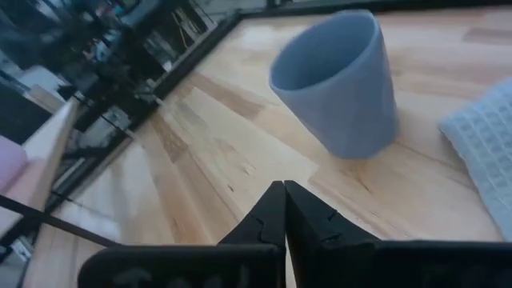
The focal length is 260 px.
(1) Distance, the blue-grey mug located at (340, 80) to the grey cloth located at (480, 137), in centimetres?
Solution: roughly 9.7 cm
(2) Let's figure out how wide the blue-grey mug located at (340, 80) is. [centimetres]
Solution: 7.5 cm
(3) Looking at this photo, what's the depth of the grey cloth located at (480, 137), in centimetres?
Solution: The grey cloth located at (480, 137) sits about 16.5 cm away.
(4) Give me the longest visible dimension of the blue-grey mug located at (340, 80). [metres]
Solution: I'd say 0.122 m.
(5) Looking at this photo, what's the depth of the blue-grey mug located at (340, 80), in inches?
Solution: The blue-grey mug located at (340, 80) sits about 6.5 in away.
